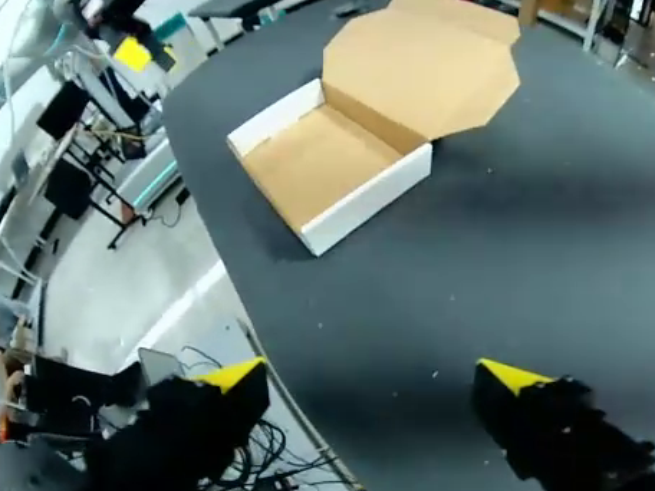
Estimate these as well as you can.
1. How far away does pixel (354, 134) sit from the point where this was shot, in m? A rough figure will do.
0.34 m
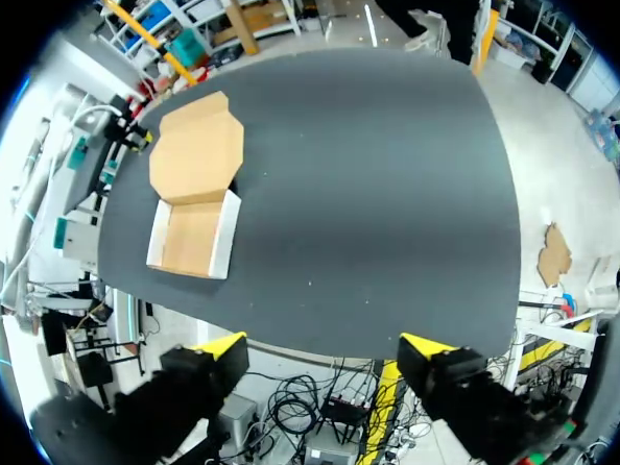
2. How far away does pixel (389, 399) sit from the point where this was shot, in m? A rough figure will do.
0.79 m
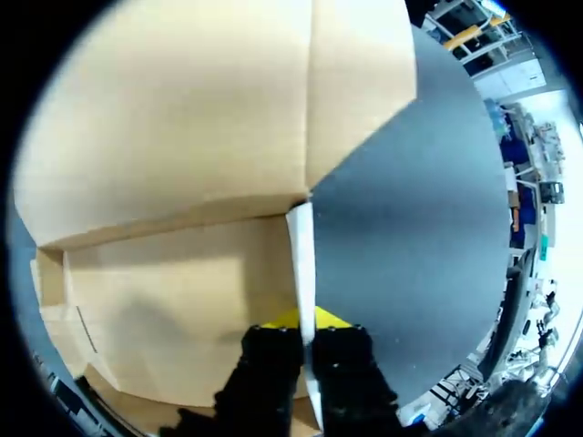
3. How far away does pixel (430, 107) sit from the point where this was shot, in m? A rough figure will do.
0.14 m
